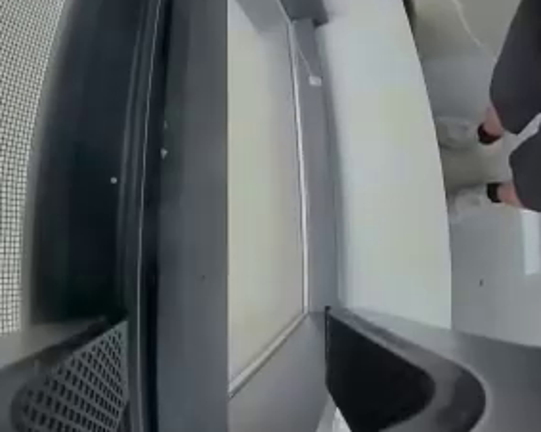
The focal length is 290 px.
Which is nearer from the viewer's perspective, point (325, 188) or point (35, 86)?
point (35, 86)

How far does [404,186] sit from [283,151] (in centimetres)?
33.8

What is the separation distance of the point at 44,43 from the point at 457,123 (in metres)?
1.206

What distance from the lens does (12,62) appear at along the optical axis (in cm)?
11.1

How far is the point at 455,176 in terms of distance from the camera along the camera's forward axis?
0.973m

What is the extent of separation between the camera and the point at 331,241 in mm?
710

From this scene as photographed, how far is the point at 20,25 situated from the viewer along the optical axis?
110 millimetres

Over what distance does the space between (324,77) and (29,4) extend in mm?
793

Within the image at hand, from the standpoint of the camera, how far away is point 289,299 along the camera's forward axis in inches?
23.66

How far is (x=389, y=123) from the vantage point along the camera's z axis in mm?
746

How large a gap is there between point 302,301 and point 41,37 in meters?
0.668

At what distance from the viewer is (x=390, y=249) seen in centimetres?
71.8

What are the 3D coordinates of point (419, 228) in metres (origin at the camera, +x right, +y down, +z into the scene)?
(0.379, 0.037, 0.711)

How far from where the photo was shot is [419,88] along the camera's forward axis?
73.8 cm

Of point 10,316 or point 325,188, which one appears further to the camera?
point 325,188

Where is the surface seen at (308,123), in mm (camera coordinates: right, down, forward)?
(103, -240, 728)

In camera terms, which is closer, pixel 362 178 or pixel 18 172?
pixel 18 172
